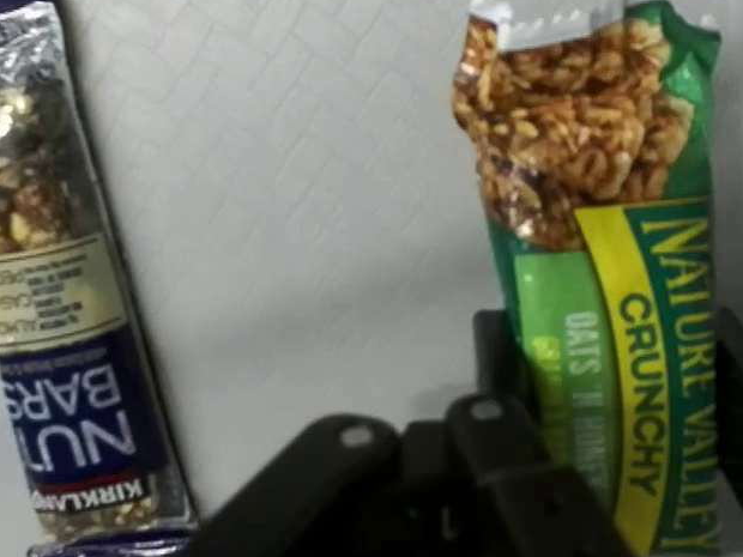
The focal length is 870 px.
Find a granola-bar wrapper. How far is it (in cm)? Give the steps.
Location: (585, 82)
Endpoints: (497, 268), (710, 269)
Span in the image = √((710 − 497)² + (269 − 268)²) = 213 px
Physical span ≈ 3.5 cm
Distance from the camera = focal length × physical span ÷ span in the image = 870 × 3.5 ÷ 213 = 14.3 cm
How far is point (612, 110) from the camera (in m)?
0.14
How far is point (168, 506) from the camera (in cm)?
23.0
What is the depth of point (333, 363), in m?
0.23
